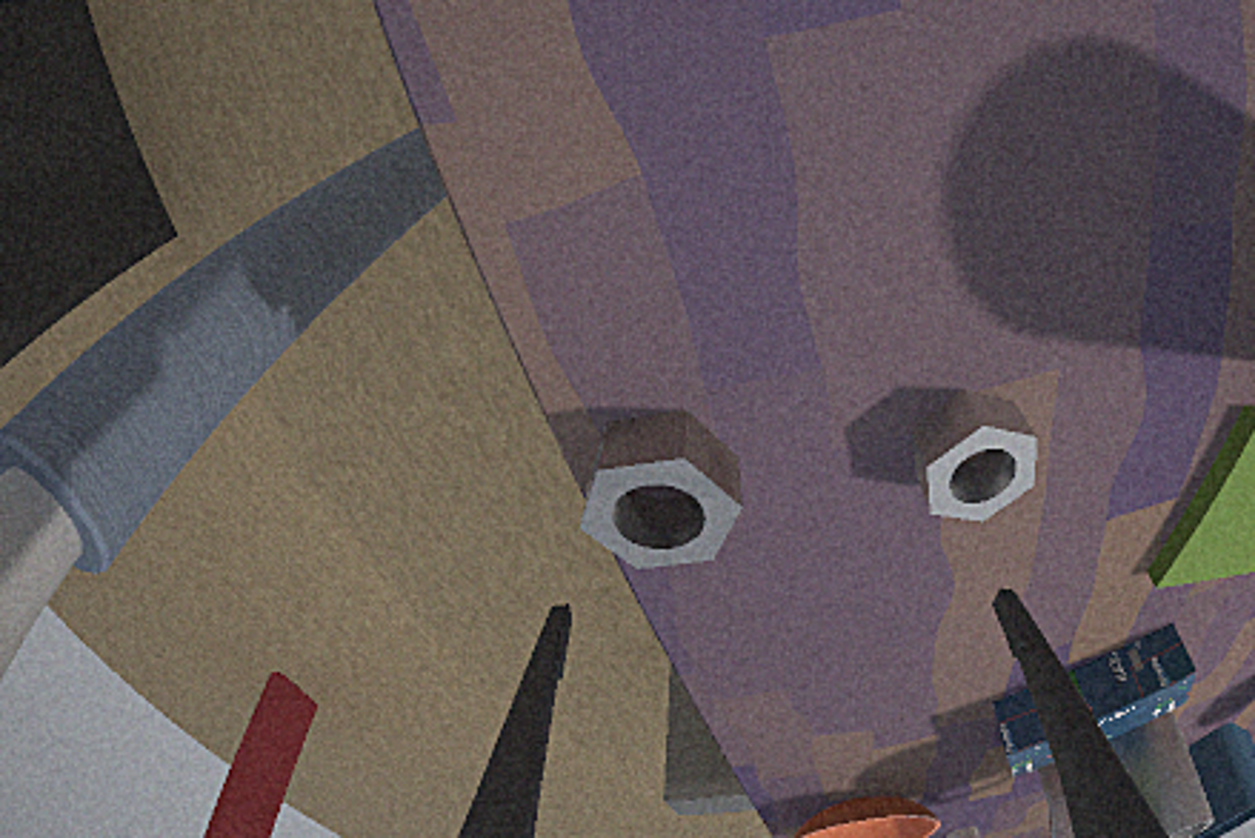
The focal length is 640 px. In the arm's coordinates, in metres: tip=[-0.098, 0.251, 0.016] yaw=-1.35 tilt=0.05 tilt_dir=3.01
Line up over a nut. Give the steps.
Nut: at (661, 519)
Going straight down, the gripper lands at: (772, 441)
Error right in the image ≈ -0.031 m
Error up in the image ≈ -0.023 m
Image right, in the arm's axes = (cos(yaw), sin(yaw)) = (cos(-1.35), sin(-1.35)) = (0.219, -0.976)
Image up, in the arm's axes = (-sin(yaw), cos(yaw)) = (0.976, 0.219)
Move = error right · image right + error up · image up = -0.031 · (0.219, -0.976) + (-0.023) · (0.976, 0.219) = (-0.029, 0.025) m
Target = tip + move = (-0.098, 0.251) + (-0.029, 0.025) = (-0.127, 0.276) m
Distance to move = √((-0.029)² + 0.025²) = 0.038 m
Lined up before the move (within 0.02 m)? 0.038 ≥ 0.02, so no
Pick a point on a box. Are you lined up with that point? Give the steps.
Box: at (1113, 693)
Going straight down, the gripper lands at: (772, 441)
Error right in the image ≈ 0.181 m
Error up in the image ≈ -0.143 m
Image right, in the arm's axes = (cos(yaw), sin(yaw)) = (cos(-1.35), sin(-1.35)) = (0.219, -0.976)
Image up, in the arm's axes = (-sin(yaw), cos(yaw)) = (0.976, 0.219)
Move = error right · image right + error up · image up = 0.181 · (0.219, -0.976) + (-0.143) · (0.976, 0.219) = (-0.100, -0.208) m
Target = tip + move = (-0.098, 0.251) + (-0.100, -0.208) = (-0.198, 0.043) m
Distance to move = √((-0.100)² + (-0.208)²) = 0.231 m
Lined up (within 0.02 m)? 0.231 ≥ 0.02, so no
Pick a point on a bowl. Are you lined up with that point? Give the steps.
Bowl: at (864, 833)
Going straight down, the gripper lands at: (772, 441)
Error right in the image ≈ 0.101 m
Error up in the image ≈ -0.357 m
Image right, in the arm's axes = (cos(yaw), sin(yaw)) = (cos(-1.35), sin(-1.35)) = (0.219, -0.976)
Image up, in the arm's axes = (-sin(yaw), cos(yaw)) = (0.976, 0.219)
Move = error right · image right + error up · image up = 0.101 · (0.219, -0.976) + (-0.357) · (0.976, 0.219) = (-0.326, -0.177) m
Target = tip + move = (-0.098, 0.251) + (-0.326, -0.177) = (-0.424, 0.074) m
Distance to move = √((-0.326)² + (-0.177)²) = 0.371 m
Lined up (within 0.02 m)? 0.371 ≥ 0.02, so no
